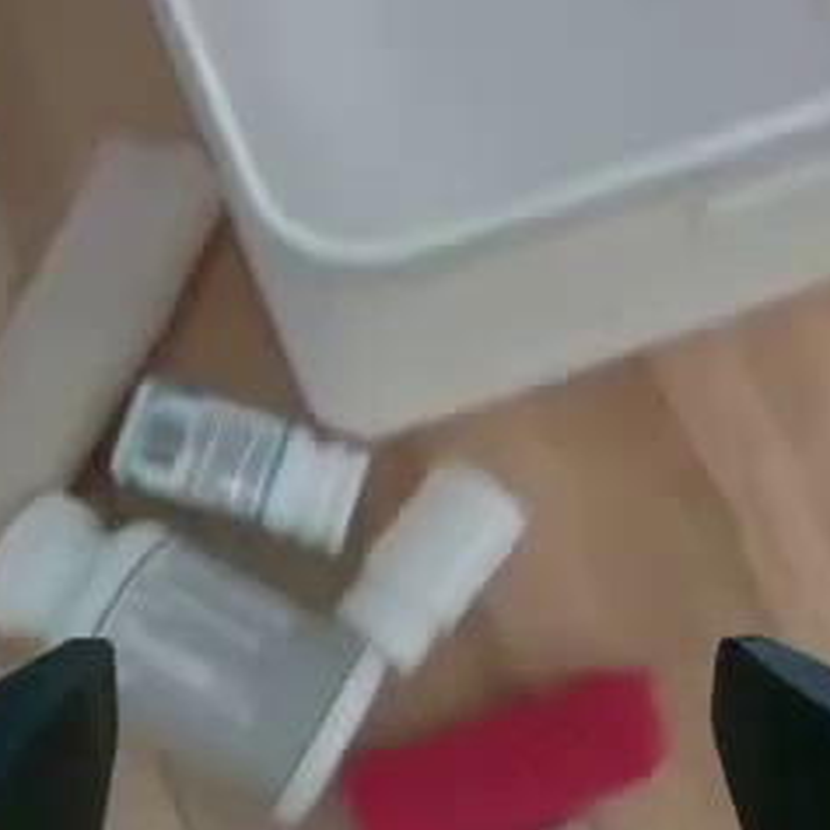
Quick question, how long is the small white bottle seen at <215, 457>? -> About 0.082 meters
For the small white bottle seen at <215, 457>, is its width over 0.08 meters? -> No
